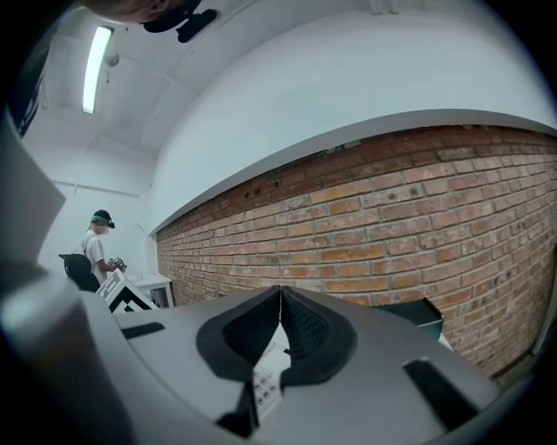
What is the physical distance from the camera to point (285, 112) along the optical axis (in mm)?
456

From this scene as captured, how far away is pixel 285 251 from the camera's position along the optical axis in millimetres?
570

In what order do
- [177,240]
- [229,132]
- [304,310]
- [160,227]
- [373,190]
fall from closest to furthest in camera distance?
[304,310] → [373,190] → [229,132] → [177,240] → [160,227]

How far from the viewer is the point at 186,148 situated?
1.00m

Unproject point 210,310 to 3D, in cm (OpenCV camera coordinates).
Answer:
(-3.9, 5.1, 6.1)

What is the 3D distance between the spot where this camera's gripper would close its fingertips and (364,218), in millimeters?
450

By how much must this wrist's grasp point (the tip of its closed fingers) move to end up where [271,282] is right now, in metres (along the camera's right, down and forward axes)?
(-0.032, 0.237, 0.484)

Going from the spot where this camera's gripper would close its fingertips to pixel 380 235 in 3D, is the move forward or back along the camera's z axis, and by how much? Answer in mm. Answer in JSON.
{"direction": "forward", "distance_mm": 284}

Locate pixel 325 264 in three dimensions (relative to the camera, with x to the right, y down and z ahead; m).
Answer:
(0.176, 0.165, 0.479)

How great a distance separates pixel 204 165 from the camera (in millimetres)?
736

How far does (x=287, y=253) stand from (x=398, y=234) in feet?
1.42

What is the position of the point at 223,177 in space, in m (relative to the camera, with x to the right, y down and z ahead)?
(-0.282, -0.222, 0.614)

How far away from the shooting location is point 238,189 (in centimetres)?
76.3

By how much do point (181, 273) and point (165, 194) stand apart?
89.1 centimetres

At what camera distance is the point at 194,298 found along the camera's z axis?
97.0 centimetres

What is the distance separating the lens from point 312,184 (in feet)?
1.76

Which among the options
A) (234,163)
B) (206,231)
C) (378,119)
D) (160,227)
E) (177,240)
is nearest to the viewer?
(378,119)

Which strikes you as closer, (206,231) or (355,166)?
(355,166)

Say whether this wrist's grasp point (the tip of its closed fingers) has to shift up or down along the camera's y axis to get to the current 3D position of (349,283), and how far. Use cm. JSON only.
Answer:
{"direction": "down", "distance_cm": 17.5}

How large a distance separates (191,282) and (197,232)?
46.9 cm

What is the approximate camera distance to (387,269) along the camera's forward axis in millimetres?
365

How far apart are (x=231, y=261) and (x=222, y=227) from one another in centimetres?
22.8

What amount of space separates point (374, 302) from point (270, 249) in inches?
19.09

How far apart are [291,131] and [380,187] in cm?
38.7

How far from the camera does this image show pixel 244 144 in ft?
1.83

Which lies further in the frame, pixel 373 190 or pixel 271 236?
pixel 271 236

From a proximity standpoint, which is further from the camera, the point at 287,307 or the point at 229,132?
the point at 229,132
